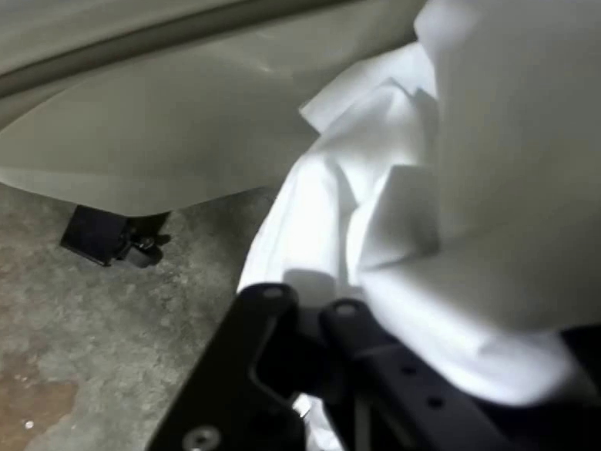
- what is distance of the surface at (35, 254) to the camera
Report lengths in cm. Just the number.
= 103.7
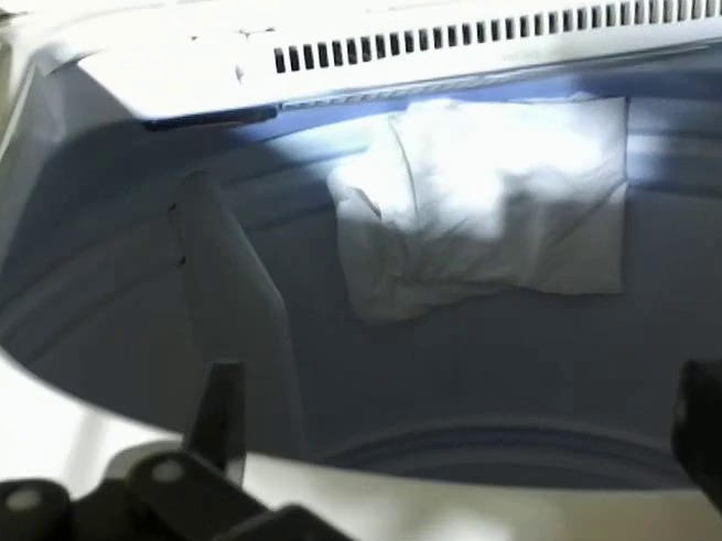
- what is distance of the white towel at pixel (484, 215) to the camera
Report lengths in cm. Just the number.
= 75.8
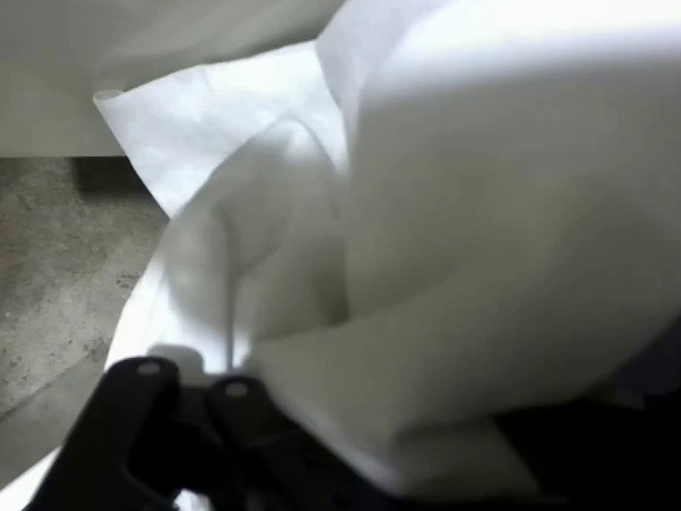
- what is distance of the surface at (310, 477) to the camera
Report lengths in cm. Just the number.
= 9.2
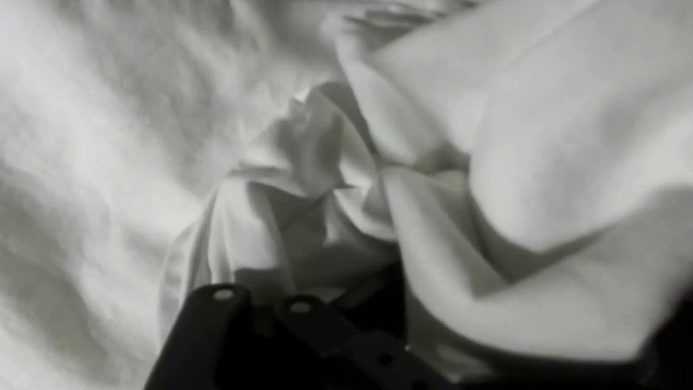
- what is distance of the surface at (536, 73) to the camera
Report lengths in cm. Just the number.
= 12.2
